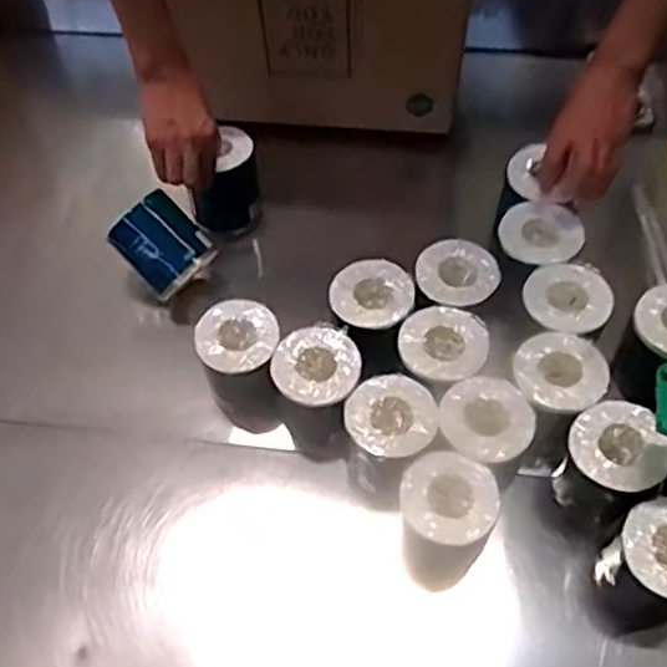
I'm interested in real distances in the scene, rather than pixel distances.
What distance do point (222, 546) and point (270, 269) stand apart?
434 millimetres

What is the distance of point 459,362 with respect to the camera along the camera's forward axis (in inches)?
31.23

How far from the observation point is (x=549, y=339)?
80.5 cm

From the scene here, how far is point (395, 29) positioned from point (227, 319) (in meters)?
0.432

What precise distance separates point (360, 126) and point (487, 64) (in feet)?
0.981

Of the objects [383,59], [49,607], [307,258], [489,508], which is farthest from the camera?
[307,258]

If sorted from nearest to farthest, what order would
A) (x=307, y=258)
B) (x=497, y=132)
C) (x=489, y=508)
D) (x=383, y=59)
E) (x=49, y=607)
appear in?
1. (x=489, y=508)
2. (x=49, y=607)
3. (x=383, y=59)
4. (x=307, y=258)
5. (x=497, y=132)

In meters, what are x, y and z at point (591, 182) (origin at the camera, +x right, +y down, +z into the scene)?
(0.275, -0.161, 0.833)

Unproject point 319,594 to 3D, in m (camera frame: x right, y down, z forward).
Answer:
(-0.015, 0.276, 0.790)

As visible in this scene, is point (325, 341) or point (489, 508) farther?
point (325, 341)

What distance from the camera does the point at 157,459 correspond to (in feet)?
2.816

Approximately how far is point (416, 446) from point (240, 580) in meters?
0.244

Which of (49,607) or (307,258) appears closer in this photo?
(49,607)

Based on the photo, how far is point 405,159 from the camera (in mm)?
1098

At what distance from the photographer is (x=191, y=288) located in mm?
1003

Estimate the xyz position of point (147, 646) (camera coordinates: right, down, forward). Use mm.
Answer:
(-194, 326, 767)

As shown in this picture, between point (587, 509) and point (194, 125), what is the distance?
0.605 metres

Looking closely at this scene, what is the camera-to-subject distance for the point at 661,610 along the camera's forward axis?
748mm

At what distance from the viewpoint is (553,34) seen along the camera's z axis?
1.152m

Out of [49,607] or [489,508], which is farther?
[49,607]

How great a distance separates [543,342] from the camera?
2.634 feet

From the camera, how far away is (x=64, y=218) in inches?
43.06

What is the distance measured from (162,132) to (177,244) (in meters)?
0.128
